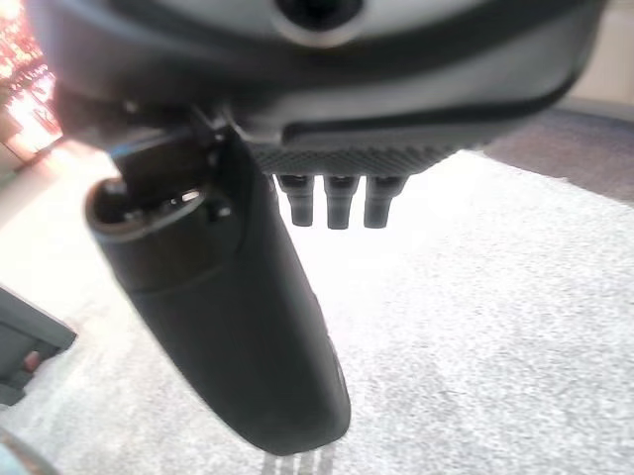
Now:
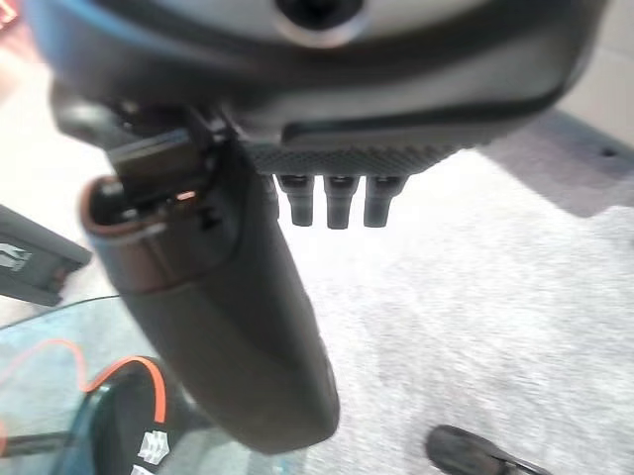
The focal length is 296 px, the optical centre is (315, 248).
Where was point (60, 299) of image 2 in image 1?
[23, 395]
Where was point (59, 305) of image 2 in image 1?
[20, 404]
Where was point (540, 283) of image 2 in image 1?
out of view
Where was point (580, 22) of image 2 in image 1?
on the gripper
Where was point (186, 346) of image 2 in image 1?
on the gripper
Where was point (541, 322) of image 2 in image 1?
out of view
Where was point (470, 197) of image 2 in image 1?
[608, 245]
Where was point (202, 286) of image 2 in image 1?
on the gripper
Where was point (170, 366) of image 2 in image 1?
on the gripper
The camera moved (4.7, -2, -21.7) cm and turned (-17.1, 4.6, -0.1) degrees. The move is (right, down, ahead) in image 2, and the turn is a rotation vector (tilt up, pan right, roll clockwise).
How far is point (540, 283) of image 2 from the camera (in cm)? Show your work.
Match in image 1: out of view, so can't triangulate
Depth by eye ≈ 52.8 cm
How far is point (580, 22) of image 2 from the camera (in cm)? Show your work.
Match in image 1: it moves with the camera, so can't triangulate
Depth by eye ≈ 4.7 cm
